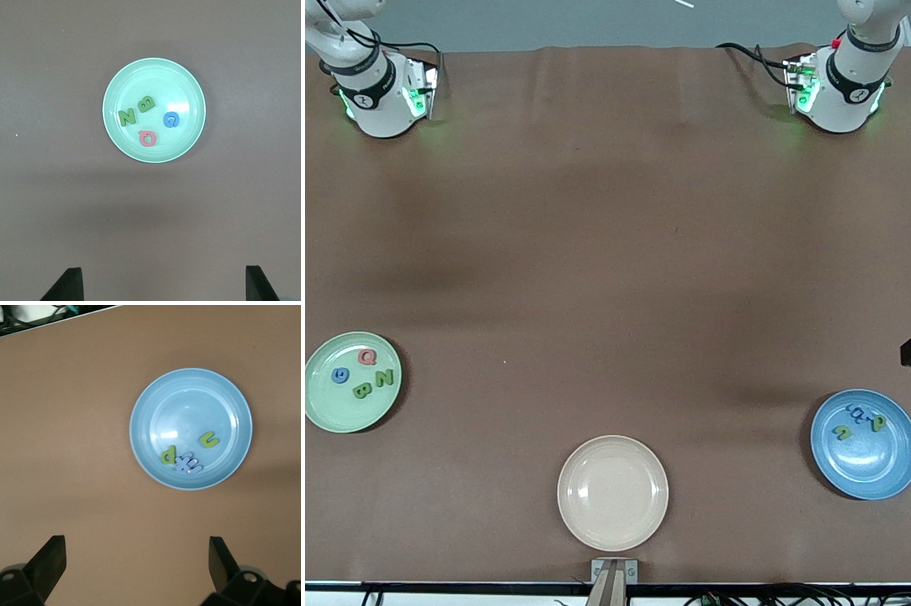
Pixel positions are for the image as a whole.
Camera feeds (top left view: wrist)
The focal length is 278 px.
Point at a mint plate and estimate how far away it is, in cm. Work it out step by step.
Position in the image: (155, 78)
Endpoints: (154, 58), (154, 162)
Span in pixels = 162 - 58 = 104 px
Real span ≈ 19.8 cm
Distance from the camera = focal length * real span / span in pixels = 278 * 19.8 / 104 = 52.9 cm
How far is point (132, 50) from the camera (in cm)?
53.8
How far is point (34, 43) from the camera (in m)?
0.54
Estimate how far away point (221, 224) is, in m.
0.58
